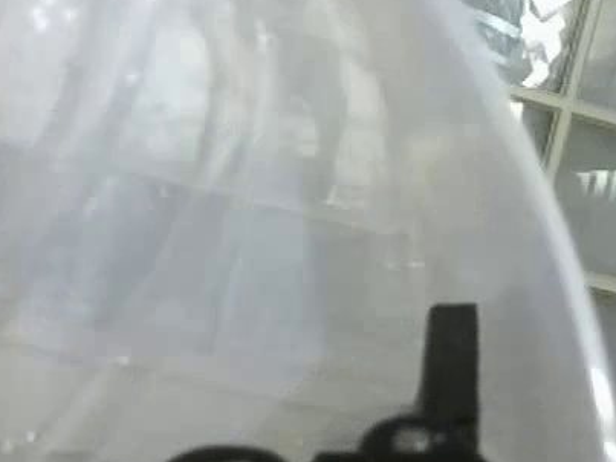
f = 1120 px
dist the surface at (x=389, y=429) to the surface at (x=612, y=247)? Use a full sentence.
Taking depth into account, the surface at (x=389, y=429) and the surface at (x=612, y=247) are 124.4 cm apart.
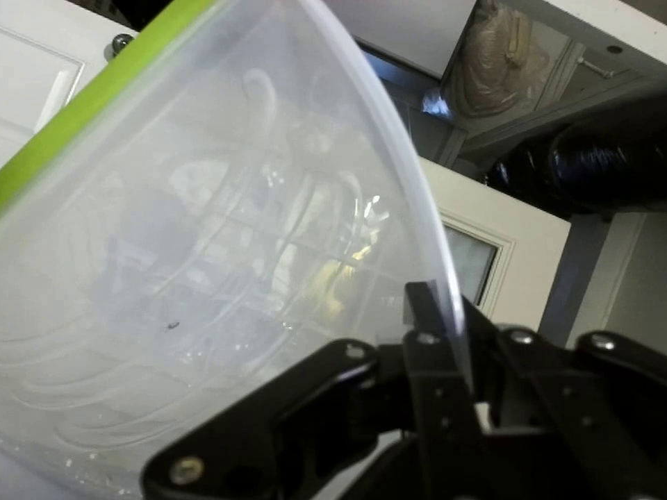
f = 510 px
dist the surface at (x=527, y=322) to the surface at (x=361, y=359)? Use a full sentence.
Taking depth into account, the surface at (x=527, y=322) and the surface at (x=361, y=359) are 134.5 cm apart.
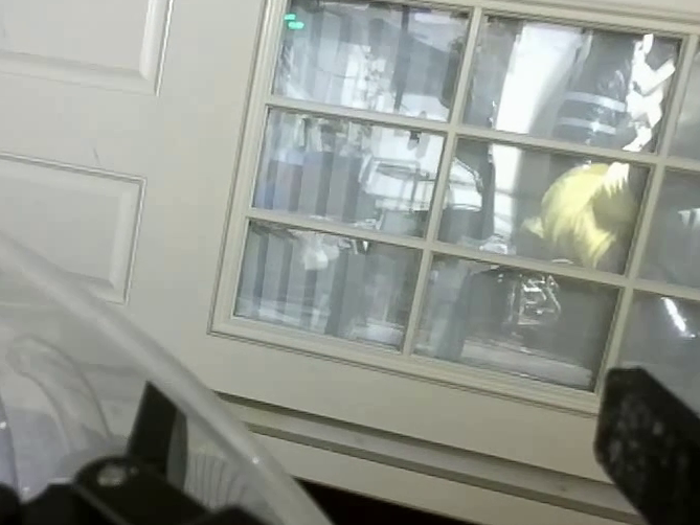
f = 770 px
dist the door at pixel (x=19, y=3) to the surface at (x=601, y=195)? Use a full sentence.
Taking depth into account, the door at pixel (x=19, y=3) and the surface at (x=601, y=195) are 102.7 cm apart.
